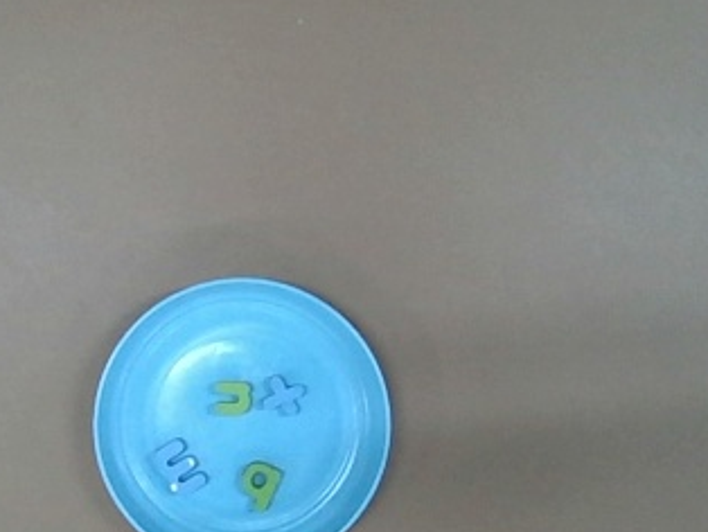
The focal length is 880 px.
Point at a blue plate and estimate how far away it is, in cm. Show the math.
Location: (181, 352)
Opposite edges: (93, 426), (391, 426)
Span in pixels = 391 - 93 = 298 px
Actual span ≈ 20.1 cm
Depth = focal length · actual span / span in pixels = 880 · 20.1 / 298 = 59.4 cm
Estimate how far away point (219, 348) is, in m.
0.608
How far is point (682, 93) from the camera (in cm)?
61.1
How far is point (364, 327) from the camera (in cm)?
61.3
